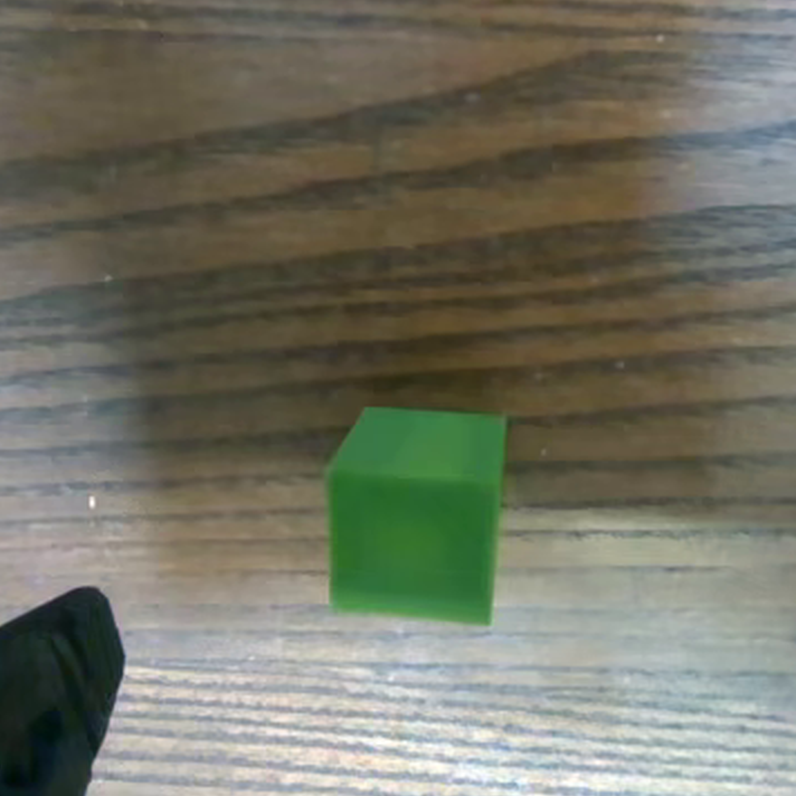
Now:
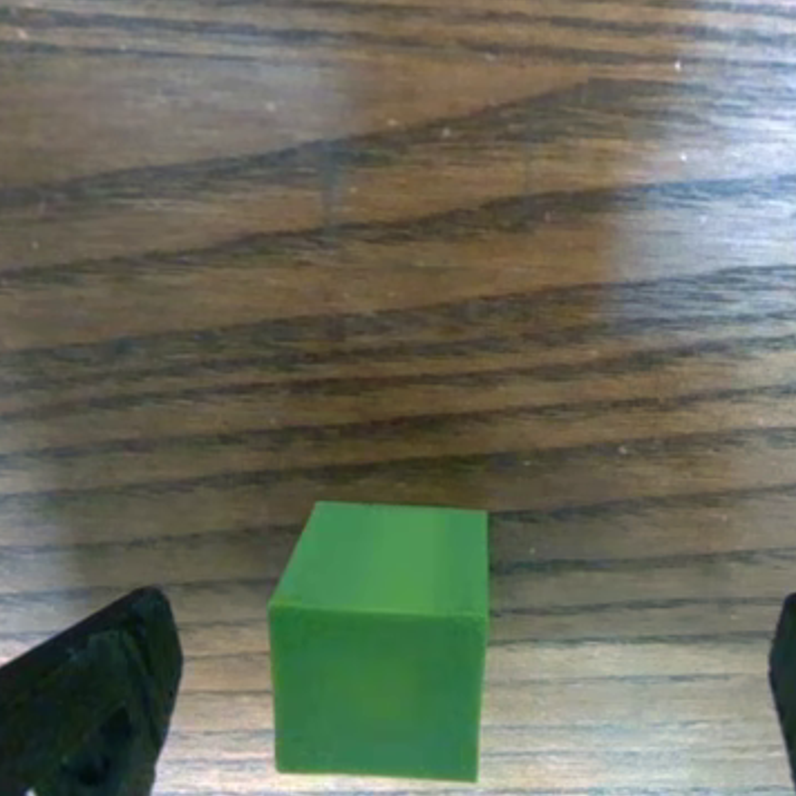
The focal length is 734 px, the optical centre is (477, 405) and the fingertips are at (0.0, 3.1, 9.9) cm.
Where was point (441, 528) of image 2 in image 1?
[465, 426]
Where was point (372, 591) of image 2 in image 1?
[407, 462]
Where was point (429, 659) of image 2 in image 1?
[452, 516]
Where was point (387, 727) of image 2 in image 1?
[420, 573]
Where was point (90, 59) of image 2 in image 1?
[194, 43]
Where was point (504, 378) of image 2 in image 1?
[519, 303]
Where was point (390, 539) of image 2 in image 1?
[422, 432]
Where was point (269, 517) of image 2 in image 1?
[325, 420]
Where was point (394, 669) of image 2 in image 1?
[425, 523]
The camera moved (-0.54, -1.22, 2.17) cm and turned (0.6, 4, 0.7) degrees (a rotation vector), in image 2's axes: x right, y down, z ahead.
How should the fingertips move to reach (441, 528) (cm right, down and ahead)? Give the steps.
Match in image 1: (465, 426)
Lens distortion: small
With the camera's turn undone = (465, 426) rotated by (-0.6, -4, -0.7) degrees = (414, 434)
Shift in y = 434 − 528 = -94 px
Pixels from centre = 434 − 405 = 29 px
Depth = (focal length × move down − pixels from centre × move ahead) ÷ shift = (734 × (-1.22) − 29 × 2.17) ÷ (-94) = (-895.48 − 62.93) ÷ (-94) = -958.41 ÷ (-94) = 10.2 cm
Right of the camera = (x − centre x) × depth ÷ focal length = (441 − 477) × 10.2 ÷ 734 = -0.5 cm
Down from the camera = (y − centre y) × depth ÷ focal length = (528 − 405) × 10.2 ÷ 734 = 1.7 cm
Offset = (right, down, depth) − fingertips = (-0.5, 1.7, 10.2) − (0.0, 3.1, 9.9) = (-0.5, -1.4, 0.3) cm
Between the fingers? maybe
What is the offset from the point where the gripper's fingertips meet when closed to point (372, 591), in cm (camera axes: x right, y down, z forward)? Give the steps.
Match in image 1: (407, 462)
Lens distortion: small
With the camera's turn undone = (407, 462) rotated by (-0.6, -4, -0.7) degrees = (356, 471)
Shift in y = 471 − 591 = -120 px
Pixels from centre = 471 − 405 = 66 px
Depth = (focal length × move down − pixels from centre × move ahead) ÷ shift = (734 × (-1.22) − 66 × 2.17) ÷ (-120) = (-895.48 − 143.22) ÷ (-120) = -1038.7 ÷ (-120) = 8.7 cm
Right of the camera = (x − centre x) × depth ÷ focal length = (372 − 477) × 8.7 ÷ 734 = -1.2 cm
Down from the camera = (y − centre y) × depth ÷ focal length = (591 − 405) × 8.7 ÷ 734 = 2.2 cm
Offset = (right, down, depth) − fingertips = (-1.2, 2.2, 8.7) − (0.0, 3.1, 9.9) = (-1.2, -0.9, -1.2) cm
Between the fingers? maybe
